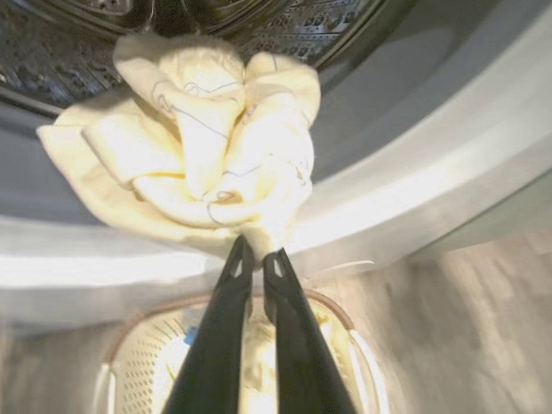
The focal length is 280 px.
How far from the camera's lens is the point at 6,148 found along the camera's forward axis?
0.160 m

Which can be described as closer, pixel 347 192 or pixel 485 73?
pixel 485 73

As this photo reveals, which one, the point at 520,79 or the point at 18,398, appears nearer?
the point at 520,79

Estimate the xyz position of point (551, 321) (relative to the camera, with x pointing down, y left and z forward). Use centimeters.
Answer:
(23.7, -56.7, 58.3)

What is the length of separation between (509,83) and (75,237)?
294mm

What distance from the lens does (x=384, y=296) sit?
1.821 ft

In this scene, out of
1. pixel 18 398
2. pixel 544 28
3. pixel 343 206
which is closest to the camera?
pixel 544 28

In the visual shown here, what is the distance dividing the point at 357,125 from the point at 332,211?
3.30 inches

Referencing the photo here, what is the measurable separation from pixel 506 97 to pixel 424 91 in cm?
4.4

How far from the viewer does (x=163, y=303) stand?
34.2cm

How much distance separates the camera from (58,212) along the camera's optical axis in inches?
6.81

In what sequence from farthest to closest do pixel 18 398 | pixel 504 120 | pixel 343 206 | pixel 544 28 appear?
1. pixel 18 398
2. pixel 343 206
3. pixel 504 120
4. pixel 544 28

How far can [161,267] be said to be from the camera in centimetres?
27.0

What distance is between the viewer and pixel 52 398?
0.403 metres

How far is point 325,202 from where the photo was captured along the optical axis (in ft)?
0.772

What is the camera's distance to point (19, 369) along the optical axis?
1.365 ft

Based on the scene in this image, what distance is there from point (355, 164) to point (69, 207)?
0.629 ft

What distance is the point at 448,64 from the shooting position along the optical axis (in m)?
0.146

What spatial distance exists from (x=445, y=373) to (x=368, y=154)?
20.07 inches

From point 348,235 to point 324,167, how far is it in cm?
10.0

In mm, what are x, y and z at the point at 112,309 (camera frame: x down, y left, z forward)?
(126, 200, 332)

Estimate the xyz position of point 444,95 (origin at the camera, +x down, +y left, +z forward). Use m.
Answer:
(-0.059, -0.090, 0.151)

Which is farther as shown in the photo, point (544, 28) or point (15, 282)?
point (15, 282)
